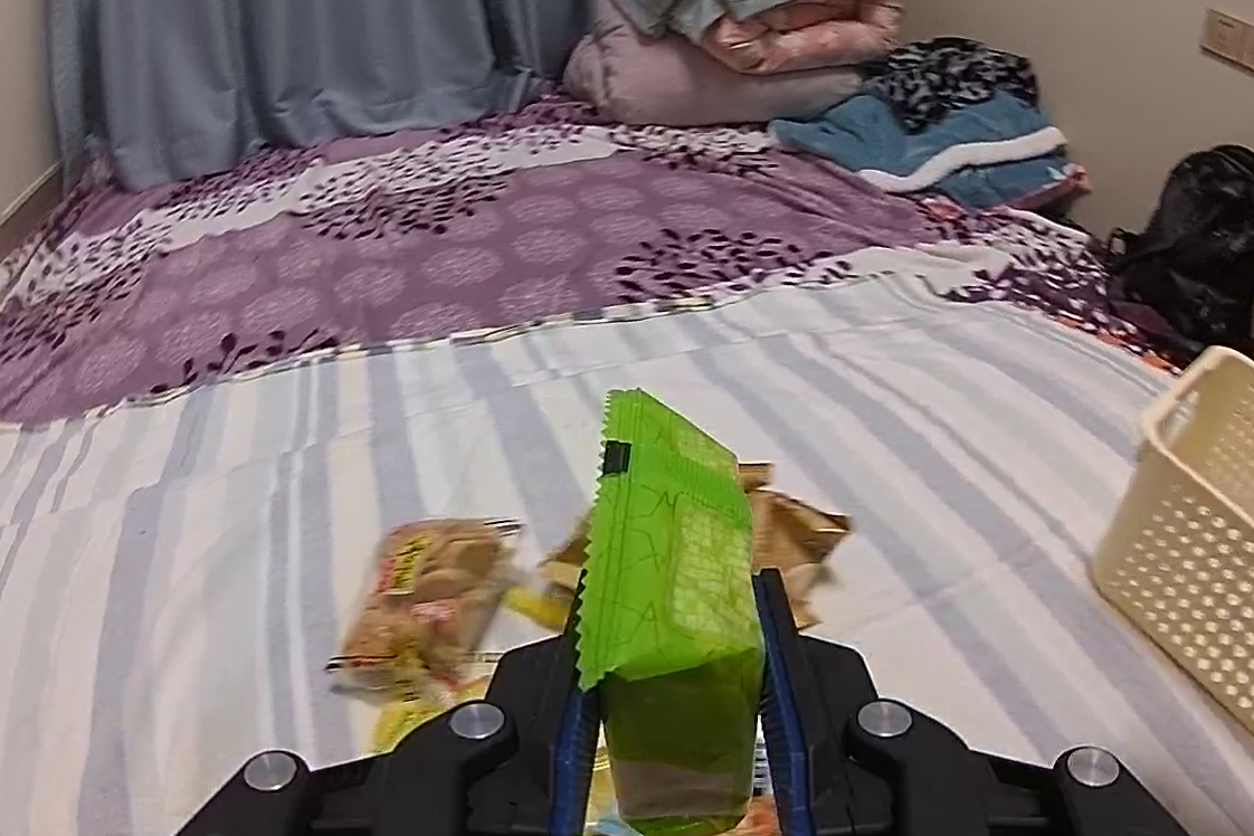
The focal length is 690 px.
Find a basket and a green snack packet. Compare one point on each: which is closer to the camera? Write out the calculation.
Basket: at (1199, 557), depth: about 26.1 cm
Green snack packet: at (666, 617), depth: about 9.1 cm
Depths: 9.1 < 26.1
Closer to the camera: green snack packet
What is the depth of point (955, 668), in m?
0.295
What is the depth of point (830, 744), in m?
0.074
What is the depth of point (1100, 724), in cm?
26.2
